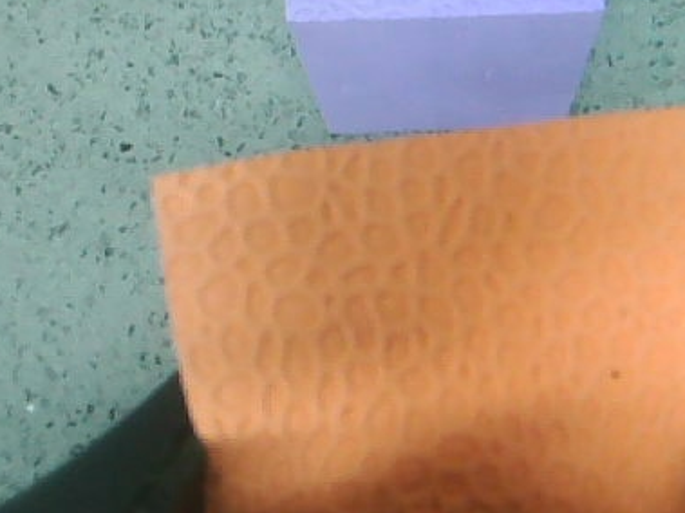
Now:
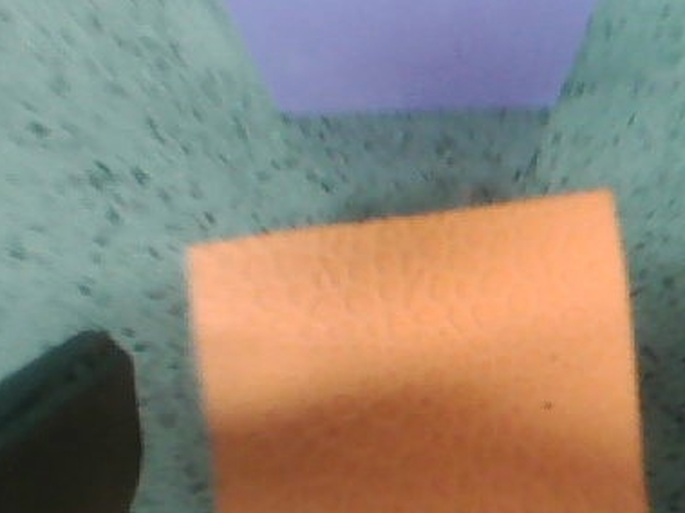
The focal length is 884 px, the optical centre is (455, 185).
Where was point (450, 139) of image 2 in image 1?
hidden
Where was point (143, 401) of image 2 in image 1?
hidden
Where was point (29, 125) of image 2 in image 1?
[119, 144]
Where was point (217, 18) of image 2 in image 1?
[277, 54]
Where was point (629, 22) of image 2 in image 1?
[628, 54]
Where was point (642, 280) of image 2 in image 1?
hidden
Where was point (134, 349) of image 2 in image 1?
hidden
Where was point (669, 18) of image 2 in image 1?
[662, 50]
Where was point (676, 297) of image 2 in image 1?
hidden
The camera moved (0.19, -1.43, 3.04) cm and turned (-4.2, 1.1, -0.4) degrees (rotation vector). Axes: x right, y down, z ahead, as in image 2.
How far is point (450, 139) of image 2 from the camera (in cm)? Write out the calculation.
Same point in image 1: hidden, so can't triangulate
Estimated depth ≈ 18.9 cm
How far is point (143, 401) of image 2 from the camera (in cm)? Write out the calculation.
Same point in image 1: hidden, so can't triangulate
Estimated depth ≈ 17.4 cm
